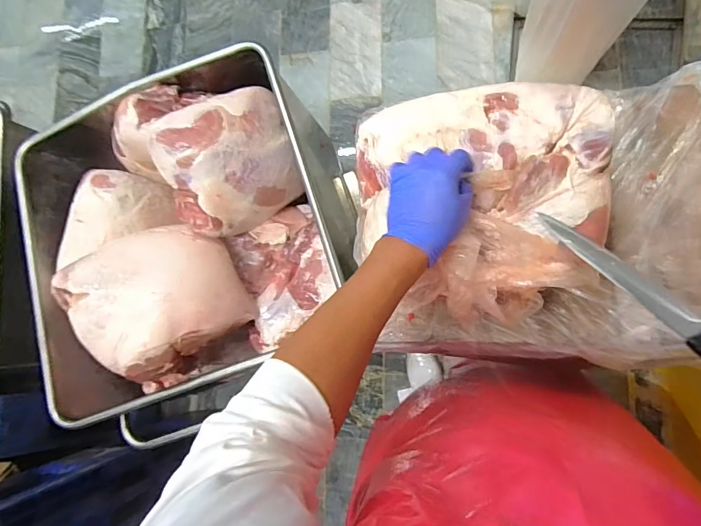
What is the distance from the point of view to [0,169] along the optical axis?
106.1 cm

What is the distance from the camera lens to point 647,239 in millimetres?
608

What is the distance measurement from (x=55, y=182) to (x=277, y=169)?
572 millimetres

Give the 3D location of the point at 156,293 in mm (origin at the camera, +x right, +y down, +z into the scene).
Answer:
(-353, 55, 843)

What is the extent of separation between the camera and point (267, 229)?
100.3 cm

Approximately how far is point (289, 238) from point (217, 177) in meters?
0.21

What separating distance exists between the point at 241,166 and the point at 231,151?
0.03 meters

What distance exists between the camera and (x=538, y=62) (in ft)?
3.39

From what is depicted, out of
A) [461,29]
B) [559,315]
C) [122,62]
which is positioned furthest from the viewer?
[122,62]

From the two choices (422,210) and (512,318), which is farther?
(512,318)

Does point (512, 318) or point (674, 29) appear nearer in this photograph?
point (512, 318)

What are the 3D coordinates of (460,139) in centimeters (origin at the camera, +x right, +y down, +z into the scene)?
(14.3, -15.8, 53.5)

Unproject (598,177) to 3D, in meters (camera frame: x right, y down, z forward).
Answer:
(0.308, -0.107, 0.504)

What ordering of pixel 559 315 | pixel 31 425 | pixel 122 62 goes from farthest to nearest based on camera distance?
pixel 122 62, pixel 31 425, pixel 559 315

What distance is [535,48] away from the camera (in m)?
1.04

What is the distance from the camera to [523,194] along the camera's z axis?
490mm

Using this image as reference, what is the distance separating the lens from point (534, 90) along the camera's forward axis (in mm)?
520

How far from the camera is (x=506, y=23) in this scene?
137.9 cm

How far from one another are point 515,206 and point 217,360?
0.80m

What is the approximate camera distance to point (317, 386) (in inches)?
14.62

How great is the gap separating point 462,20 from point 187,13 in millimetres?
1052

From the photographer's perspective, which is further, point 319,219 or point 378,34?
point 378,34

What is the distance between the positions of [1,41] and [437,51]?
1.68 meters
